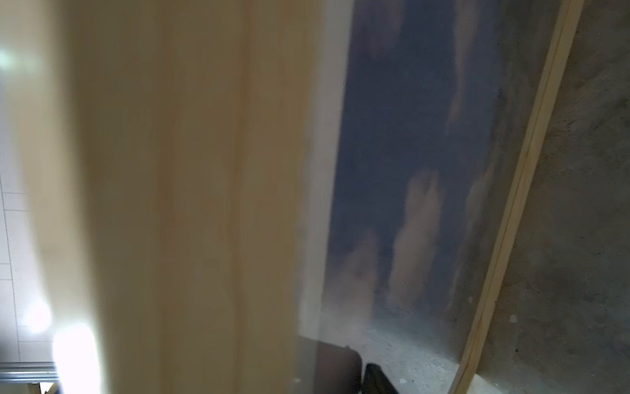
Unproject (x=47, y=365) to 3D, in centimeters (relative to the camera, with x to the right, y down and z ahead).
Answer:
(-69.1, 40.5, 73.2)

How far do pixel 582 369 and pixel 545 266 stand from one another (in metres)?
0.069

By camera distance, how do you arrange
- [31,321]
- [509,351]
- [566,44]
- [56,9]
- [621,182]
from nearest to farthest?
[56,9] → [621,182] → [566,44] → [509,351] → [31,321]

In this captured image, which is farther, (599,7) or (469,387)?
(469,387)

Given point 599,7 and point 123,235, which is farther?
point 599,7

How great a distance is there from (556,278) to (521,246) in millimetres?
37

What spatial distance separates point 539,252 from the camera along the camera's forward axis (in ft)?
0.935

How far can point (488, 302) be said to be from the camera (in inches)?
12.92

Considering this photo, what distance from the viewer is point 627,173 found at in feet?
0.744

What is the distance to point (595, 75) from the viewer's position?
0.811 feet

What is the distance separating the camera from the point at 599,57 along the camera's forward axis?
24.4 cm

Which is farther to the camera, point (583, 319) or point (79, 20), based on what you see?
point (583, 319)

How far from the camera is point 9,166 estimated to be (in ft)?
2.076

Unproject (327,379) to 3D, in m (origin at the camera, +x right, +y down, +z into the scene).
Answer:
(0.003, 0.051, 0.095)

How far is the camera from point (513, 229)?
30.8cm

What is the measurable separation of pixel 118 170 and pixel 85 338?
27 mm

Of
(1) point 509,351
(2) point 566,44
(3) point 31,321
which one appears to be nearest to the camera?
(2) point 566,44

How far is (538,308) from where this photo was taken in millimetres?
283

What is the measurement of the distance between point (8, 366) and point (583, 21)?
1.198 m

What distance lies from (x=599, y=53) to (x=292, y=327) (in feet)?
0.962

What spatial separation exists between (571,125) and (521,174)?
0.162 feet

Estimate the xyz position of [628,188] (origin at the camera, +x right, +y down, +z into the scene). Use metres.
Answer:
(0.194, -0.005, 0.226)

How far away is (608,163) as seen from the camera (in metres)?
0.238
